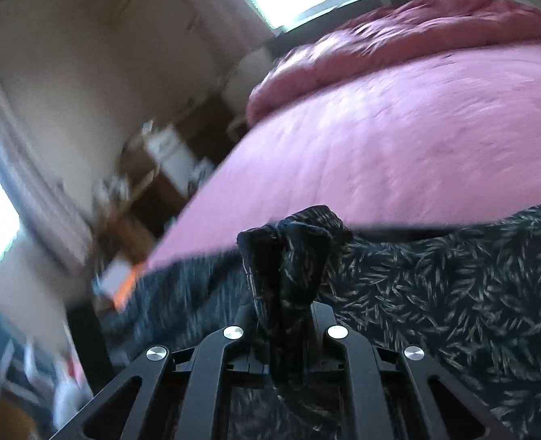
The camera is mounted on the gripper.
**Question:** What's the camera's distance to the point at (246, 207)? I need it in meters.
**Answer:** 0.426 meters

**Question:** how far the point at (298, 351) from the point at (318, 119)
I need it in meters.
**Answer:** 0.625 meters

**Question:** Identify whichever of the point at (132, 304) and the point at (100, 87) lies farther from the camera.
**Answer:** The point at (100, 87)

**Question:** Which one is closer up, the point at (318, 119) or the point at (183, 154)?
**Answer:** The point at (318, 119)

